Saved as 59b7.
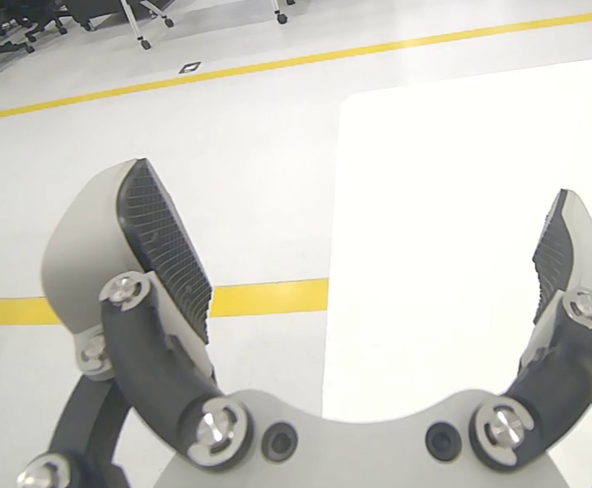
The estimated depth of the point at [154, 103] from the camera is 235 centimeters.
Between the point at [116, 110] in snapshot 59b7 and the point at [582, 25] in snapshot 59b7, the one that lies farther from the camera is the point at [116, 110] in snapshot 59b7.
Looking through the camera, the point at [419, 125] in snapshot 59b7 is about 41 centimeters away.
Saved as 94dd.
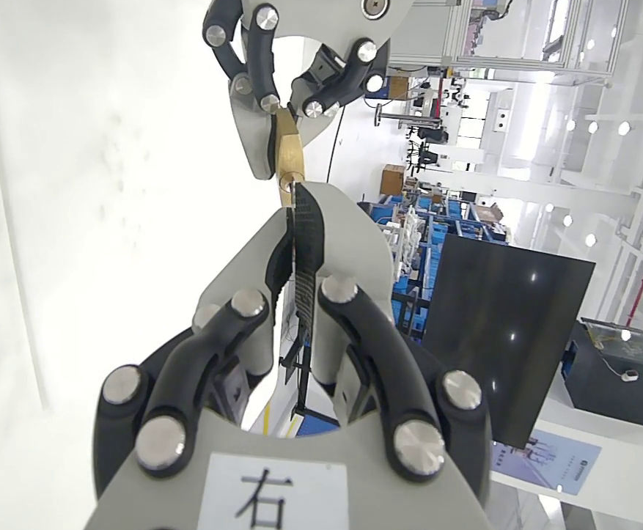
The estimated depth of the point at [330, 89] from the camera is 17 centimeters.
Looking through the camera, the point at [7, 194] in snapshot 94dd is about 18 centimeters away.
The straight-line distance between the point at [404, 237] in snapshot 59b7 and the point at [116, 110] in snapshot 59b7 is 253 centimeters.
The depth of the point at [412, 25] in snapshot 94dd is 276 centimeters.
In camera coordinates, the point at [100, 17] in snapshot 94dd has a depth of 19 centimeters.
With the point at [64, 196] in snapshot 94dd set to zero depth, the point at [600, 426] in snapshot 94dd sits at 295 centimeters.
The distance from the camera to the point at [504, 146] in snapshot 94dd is 629 centimeters.
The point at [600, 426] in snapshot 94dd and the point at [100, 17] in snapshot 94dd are 412 centimeters apart.
